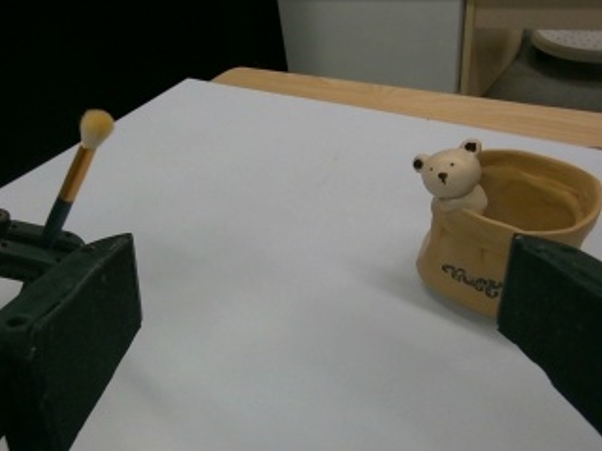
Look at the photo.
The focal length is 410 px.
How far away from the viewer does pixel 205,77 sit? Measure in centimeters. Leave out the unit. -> 153.5
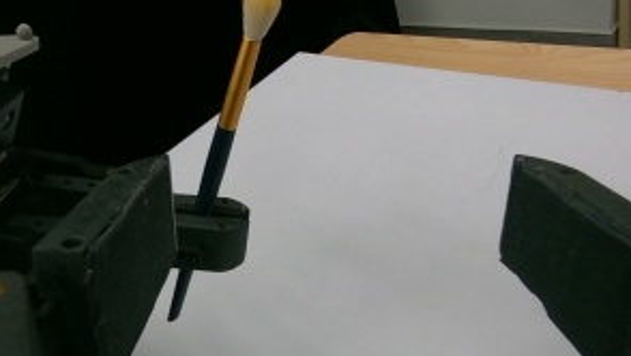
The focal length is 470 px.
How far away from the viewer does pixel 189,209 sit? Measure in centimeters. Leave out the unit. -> 19.3
